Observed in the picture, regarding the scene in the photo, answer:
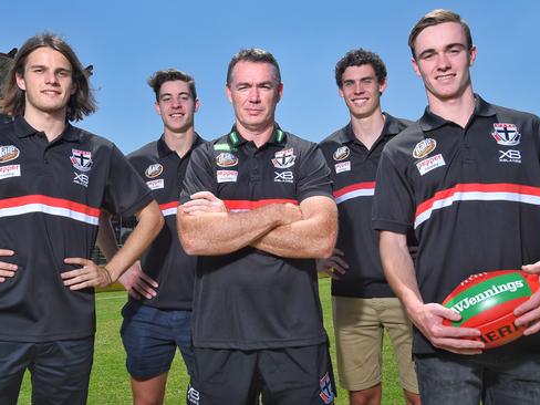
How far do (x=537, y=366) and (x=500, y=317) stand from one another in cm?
38

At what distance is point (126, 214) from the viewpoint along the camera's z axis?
3235mm

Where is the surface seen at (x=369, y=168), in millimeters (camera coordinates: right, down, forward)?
(758, -260, 4028)

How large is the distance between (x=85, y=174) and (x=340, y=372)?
2486 millimetres

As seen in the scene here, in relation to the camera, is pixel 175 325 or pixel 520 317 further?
pixel 175 325

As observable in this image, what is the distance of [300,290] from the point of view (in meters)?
2.74

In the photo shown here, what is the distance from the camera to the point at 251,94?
2.93 m

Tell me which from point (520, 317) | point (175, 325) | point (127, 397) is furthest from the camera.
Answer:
point (127, 397)

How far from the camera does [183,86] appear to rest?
13.9ft

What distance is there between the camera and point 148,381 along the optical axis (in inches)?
152

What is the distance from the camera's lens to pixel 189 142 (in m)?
4.22

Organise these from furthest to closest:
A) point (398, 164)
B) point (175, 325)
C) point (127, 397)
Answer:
point (127, 397)
point (175, 325)
point (398, 164)

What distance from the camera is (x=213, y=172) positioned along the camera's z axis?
298 cm

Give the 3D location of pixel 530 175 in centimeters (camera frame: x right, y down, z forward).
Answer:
(125, -13, 257)

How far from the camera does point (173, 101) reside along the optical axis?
165 inches

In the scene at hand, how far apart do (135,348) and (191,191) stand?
160 centimetres

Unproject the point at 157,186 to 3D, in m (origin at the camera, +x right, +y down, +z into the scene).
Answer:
(-0.90, -0.13, 4.08)

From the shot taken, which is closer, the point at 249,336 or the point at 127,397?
the point at 249,336

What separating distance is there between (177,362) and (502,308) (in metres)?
5.50

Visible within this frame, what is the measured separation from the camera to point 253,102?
9.63ft

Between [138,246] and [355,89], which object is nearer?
[138,246]

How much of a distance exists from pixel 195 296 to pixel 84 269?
0.64 m

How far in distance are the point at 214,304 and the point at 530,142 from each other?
5.86 feet
